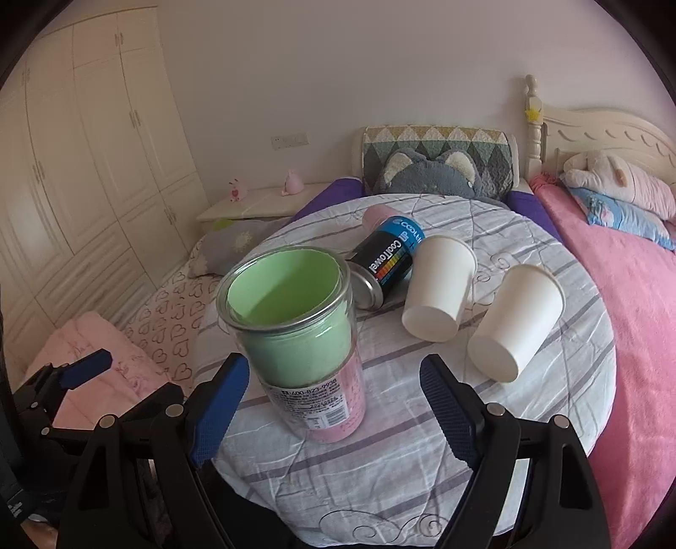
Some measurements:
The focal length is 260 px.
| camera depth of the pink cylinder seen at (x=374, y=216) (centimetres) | 34.3 |
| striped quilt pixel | (x=528, y=406) |
